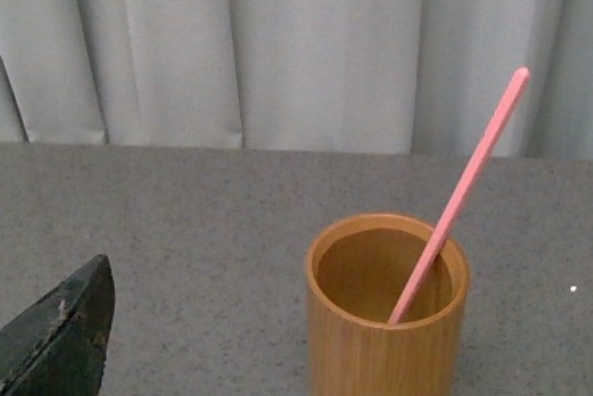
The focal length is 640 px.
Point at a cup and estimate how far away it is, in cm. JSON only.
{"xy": [380, 377], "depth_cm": 30.0}
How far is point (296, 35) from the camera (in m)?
0.589
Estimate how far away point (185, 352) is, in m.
0.428
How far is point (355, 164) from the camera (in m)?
0.617
